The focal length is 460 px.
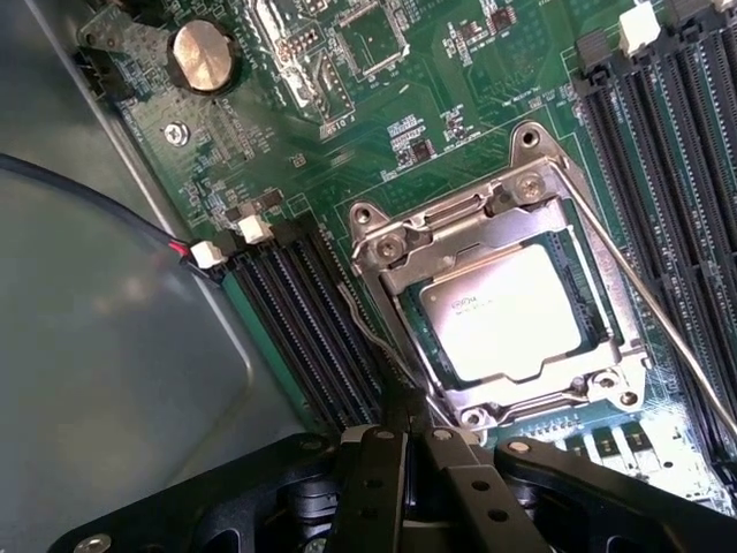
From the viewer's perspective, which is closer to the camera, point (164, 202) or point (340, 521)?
point (340, 521)

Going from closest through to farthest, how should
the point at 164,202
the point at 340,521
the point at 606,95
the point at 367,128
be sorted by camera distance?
the point at 340,521, the point at 606,95, the point at 367,128, the point at 164,202

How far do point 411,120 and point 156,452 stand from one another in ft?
0.402

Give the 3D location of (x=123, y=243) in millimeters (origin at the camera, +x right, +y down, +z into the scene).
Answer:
(-78, -12, 143)

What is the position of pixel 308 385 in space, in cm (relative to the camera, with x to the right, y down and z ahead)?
(-2.4, 4.1, 17.9)

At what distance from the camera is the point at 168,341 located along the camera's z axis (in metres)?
0.145

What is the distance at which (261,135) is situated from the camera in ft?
0.493

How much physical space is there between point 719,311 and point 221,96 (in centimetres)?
17.1

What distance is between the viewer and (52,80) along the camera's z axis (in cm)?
14.1

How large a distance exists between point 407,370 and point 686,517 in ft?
0.332

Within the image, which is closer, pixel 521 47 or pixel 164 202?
pixel 521 47

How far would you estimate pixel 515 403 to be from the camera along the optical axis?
0.159 m

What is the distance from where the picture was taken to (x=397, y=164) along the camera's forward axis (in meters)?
0.144

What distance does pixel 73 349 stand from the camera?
0.116 metres

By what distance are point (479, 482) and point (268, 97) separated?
12.6 centimetres

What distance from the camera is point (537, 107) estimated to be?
0.130 metres

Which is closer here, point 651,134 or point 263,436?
point 651,134

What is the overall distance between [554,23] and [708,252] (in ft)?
0.260

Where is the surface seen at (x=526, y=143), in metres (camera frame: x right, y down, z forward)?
(0.048, -0.041, 0.135)

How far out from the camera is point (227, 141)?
0.504 feet

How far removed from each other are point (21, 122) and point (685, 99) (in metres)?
0.181

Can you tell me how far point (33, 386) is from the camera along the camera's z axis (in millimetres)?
104

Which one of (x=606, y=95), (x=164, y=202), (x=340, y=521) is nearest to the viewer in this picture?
(x=340, y=521)
